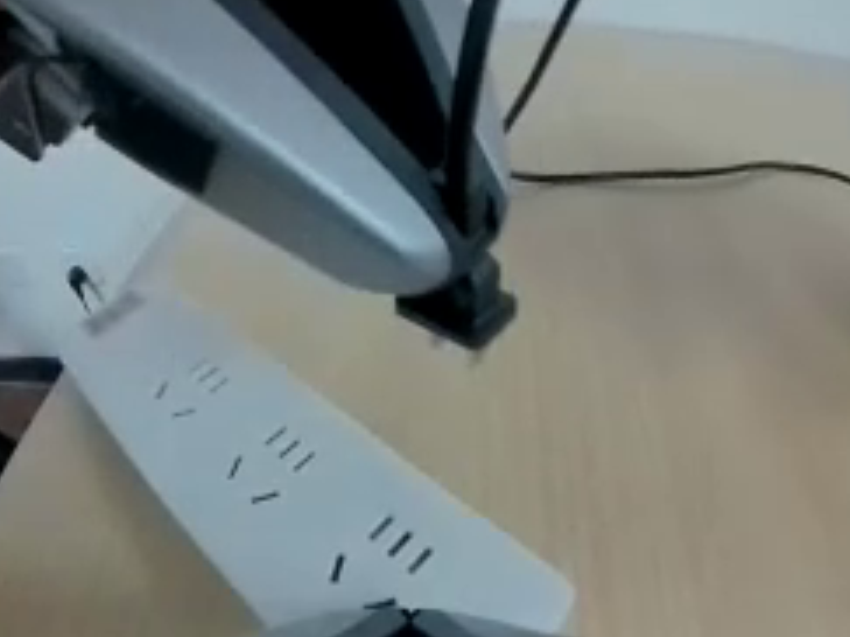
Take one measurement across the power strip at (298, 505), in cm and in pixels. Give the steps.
Physical size: about 5.6 cm
Edge pixels: (237, 589), (357, 425)
Size in the image = sqrt((357 - 237)^2 + (589 - 425)^2) = 203 px
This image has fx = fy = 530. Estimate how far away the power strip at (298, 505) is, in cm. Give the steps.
Depth = focal length * physical size / size in the image = 530 * 5.6 / 203 = 14.6 cm
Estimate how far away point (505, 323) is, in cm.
12.2
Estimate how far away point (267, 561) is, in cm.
12.9
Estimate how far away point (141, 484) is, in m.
0.178
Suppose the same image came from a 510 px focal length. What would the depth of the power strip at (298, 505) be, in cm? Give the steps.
Depth = focal length * physical size / size in the image = 510 * 5.6 / 203 = 14.1 cm
